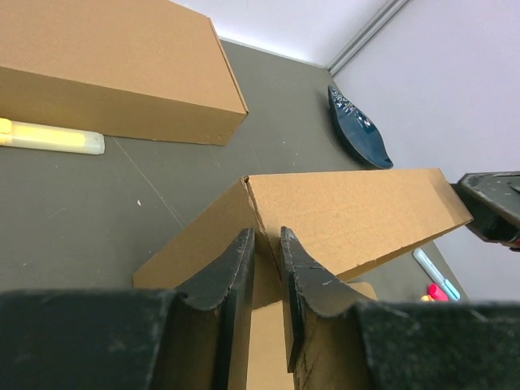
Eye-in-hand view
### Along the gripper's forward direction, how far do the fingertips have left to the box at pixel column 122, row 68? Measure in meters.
0.208 meters

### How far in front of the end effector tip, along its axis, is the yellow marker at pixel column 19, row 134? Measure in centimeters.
12.6 centimeters

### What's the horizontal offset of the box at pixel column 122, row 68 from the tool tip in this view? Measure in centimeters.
14.1 centimeters to the left

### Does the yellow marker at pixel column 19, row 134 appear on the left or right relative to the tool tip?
left

